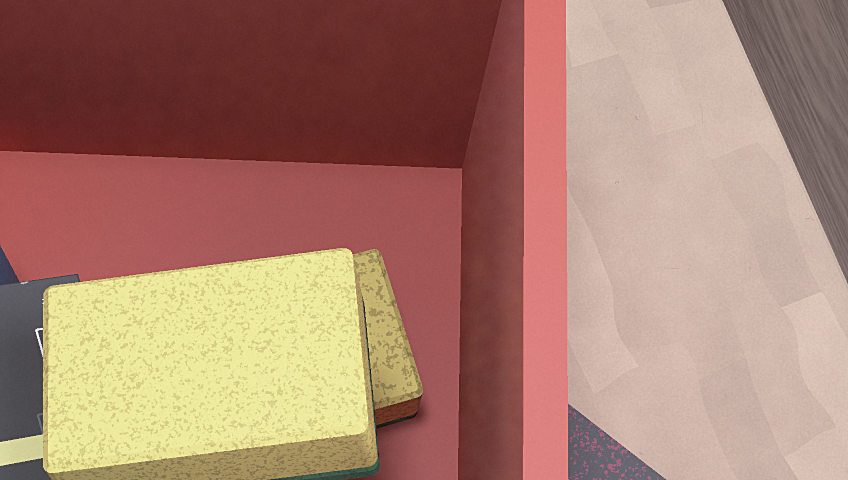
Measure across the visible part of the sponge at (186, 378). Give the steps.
Real size ≈ 9.0 cm
Opposite edges: (43, 392), (369, 361)
Apparent size = √((369 - 43)² + (392 - 361)²) = 327 px
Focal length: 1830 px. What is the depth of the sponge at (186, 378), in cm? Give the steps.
Depth = focal length · real size / apparent size = 1830 · 9.0 / 327 = 50.4 cm
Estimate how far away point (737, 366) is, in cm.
70.3
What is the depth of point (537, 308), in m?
0.476
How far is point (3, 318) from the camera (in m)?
0.548
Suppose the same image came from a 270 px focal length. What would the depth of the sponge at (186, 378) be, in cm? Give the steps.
Depth = focal length · real size / apparent size = 270 · 9.0 / 327 = 7.4 cm
